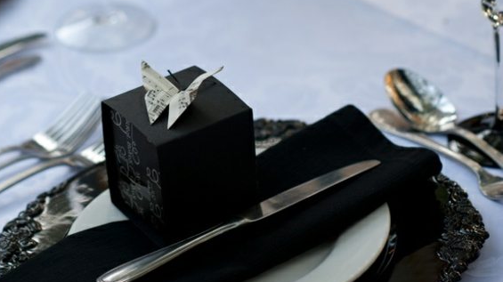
the white dinner plate at pixel (274,281) observed depth: 112.9 cm.
